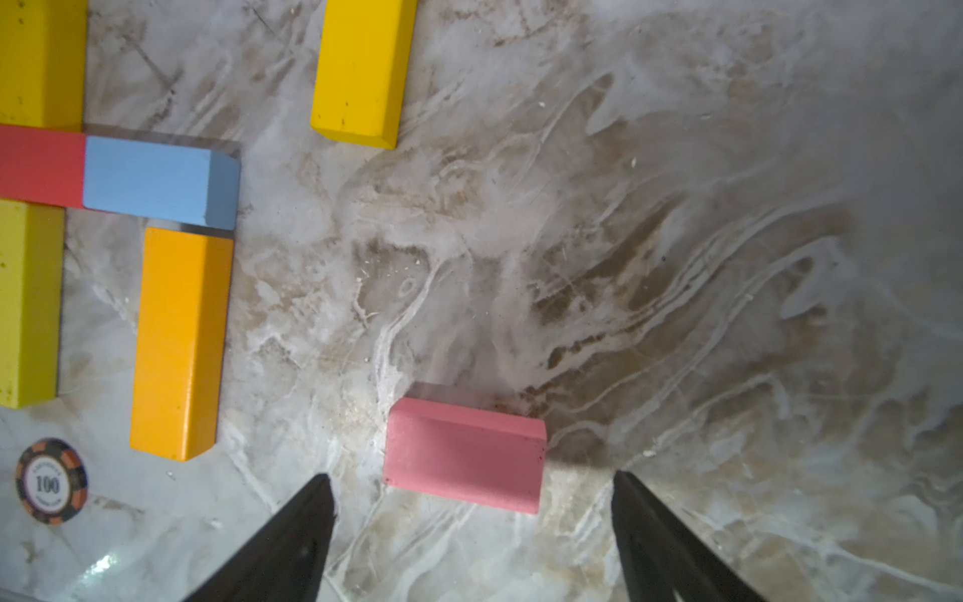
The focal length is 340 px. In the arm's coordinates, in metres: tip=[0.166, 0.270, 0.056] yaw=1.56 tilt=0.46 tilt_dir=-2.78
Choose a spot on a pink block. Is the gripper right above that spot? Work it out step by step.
Pink block: at (465, 457)
Where the gripper would land: (489, 448)
Error right in the image ≈ -0.009 m
Error up in the image ≈ -0.004 m
Image right, in the arm's axes = (cos(yaw), sin(yaw)) = (cos(1.56), sin(1.56)) = (0.011, 1.000)
Image up, in the arm's axes = (-sin(yaw), cos(yaw)) = (-1.000, 0.011)
Move = error right * image right + error up * image up = -0.009 * (0.011, 1.000) + (-0.004) * (-1.000, 0.011) = (0.004, -0.009) m
Goal = tip + move = (0.166, 0.270) + (0.004, -0.009) = (0.170, 0.261) m
Distance to move = sqrt(0.004^2 + (-0.009)^2) = 0.010 m
Lined up (within 0.02 m)? 0.010 < 0.02, so yes
